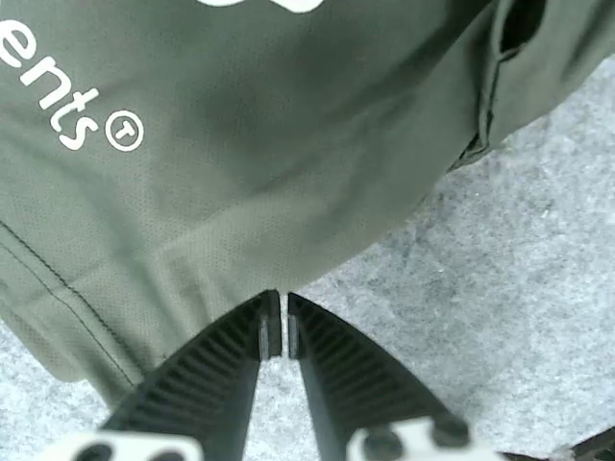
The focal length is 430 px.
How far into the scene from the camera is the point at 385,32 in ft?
0.46

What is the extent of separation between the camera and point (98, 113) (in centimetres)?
14.8

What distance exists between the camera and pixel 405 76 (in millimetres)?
146

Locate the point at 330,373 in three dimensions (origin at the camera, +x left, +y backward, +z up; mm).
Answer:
(-5, -97, -32)

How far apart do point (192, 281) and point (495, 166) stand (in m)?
0.13

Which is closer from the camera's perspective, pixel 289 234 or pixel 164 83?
pixel 164 83

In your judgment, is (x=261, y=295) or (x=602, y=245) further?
(x=602, y=245)

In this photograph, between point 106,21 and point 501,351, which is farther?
point 501,351

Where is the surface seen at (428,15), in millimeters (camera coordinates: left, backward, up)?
(-38, -137, 68)

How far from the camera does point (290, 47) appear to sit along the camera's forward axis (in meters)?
0.14

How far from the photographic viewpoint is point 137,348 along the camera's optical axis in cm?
19.8

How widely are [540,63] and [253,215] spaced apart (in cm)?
11.2

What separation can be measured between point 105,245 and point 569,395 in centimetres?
24.2

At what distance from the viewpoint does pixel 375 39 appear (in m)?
0.14

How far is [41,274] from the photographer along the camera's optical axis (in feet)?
0.58

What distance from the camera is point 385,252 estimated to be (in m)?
0.18

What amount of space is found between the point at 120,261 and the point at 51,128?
0.06 m
